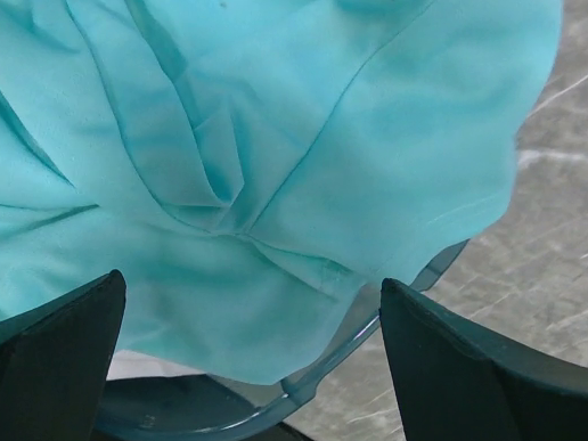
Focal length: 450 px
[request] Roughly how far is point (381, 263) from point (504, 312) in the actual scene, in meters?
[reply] about 0.208 meters
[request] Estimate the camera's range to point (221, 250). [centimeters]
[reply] about 17.6 centimeters
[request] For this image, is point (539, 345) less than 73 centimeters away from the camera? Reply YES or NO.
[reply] YES
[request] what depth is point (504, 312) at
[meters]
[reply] about 0.347 meters
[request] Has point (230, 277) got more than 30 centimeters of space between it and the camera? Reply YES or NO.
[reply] NO
